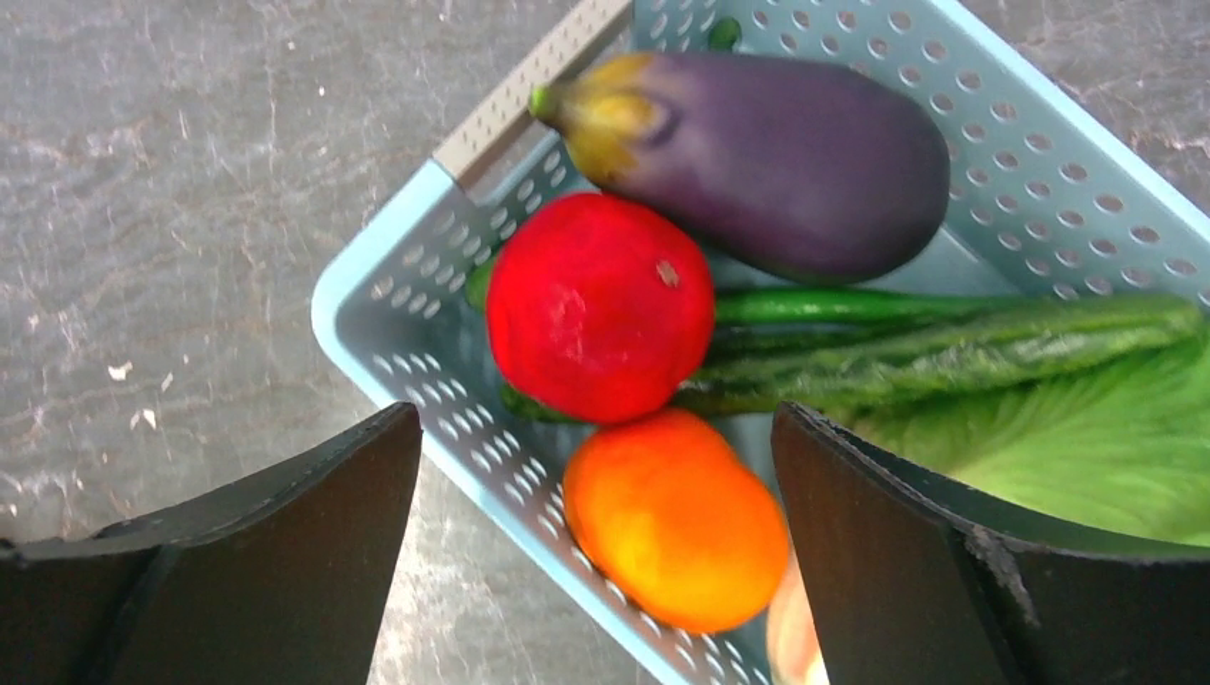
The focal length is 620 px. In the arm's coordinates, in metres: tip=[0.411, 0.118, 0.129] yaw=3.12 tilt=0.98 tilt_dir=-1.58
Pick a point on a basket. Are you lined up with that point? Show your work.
Basket: pixel (385, 328)
Where the gripper would land if it went straight down: (599, 410)
Gap right in the picture ≈ -0.076 m
Gap up in the picture ≈ 0.028 m
Picture right, in the arm's axes = (cos(yaw), sin(yaw)) = (cos(3.12), sin(3.12)) = (-1.000, 0.022)
Picture up, in the arm's axes = (-sin(yaw), cos(yaw)) = (-0.022, -1.000)
Move = gap right × picture right + gap up × picture up = -0.076 × (-1.000, 0.022) + 0.028 × (-0.022, -1.000) = (0.075, -0.030) m
New position = tip + move = (0.411, 0.118) + (0.075, -0.030) = (0.486, 0.088) m
Length of the move = √(0.075² + (-0.030)²) = 0.081 m
Lined up (within 0.02 m)? 0.081 ≥ 0.02, so no
